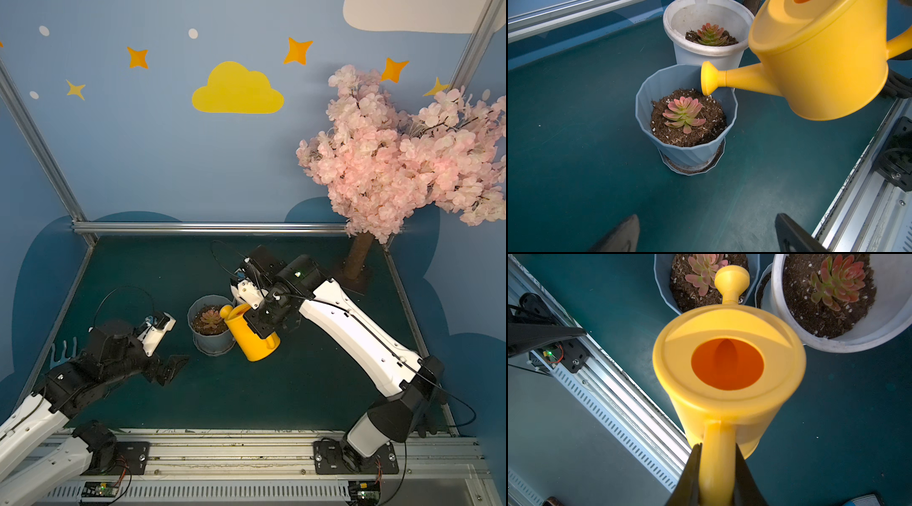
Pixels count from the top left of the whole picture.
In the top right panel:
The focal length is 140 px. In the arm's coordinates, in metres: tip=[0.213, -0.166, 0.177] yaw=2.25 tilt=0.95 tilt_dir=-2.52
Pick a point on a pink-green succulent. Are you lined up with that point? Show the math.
Pink-green succulent: pixel (684, 113)
Going straight down, the gripper lands at: (700, 214)
Error right in the picture ≈ -0.031 m
Error up in the picture ≈ 0.125 m
Picture right, in the arm's axes = (cos(yaw), sin(yaw)) = (cos(2.25), sin(2.25)) = (-0.628, 0.778)
Picture up, in the arm's axes = (-sin(yaw), cos(yaw)) = (-0.778, -0.628)
Move = error right × picture right + error up × picture up = -0.031 × (-0.628, 0.778) + 0.125 × (-0.778, -0.628) = (-0.078, -0.103) m
Target = tip + move = (0.213, -0.166) + (-0.078, -0.103) = (0.135, -0.269) m
Length of the move = √((-0.078)² + (-0.103)²) = 0.129 m
Lined up (within 0.02 m)? 0.129 ≥ 0.02, so no
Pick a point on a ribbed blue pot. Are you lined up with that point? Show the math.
Ribbed blue pot: pixel (689, 154)
Going straight down, the gripper lands at: (700, 214)
Error right in the picture ≈ -0.019 m
Error up in the picture ≈ 0.063 m
Picture right, in the arm's axes = (cos(yaw), sin(yaw)) = (cos(2.25), sin(2.25)) = (-0.628, 0.778)
Picture up, in the arm's axes = (-sin(yaw), cos(yaw)) = (-0.778, -0.628)
Move = error right × picture right + error up × picture up = -0.019 × (-0.628, 0.778) + 0.063 × (-0.778, -0.628) = (-0.037, -0.054) m
Target = tip + move = (0.213, -0.166) + (-0.037, -0.054) = (0.176, -0.220) m
Length of the move = √((-0.037)² + (-0.054)²) = 0.065 m
Lined up (within 0.02 m)? 0.065 ≥ 0.02, so no
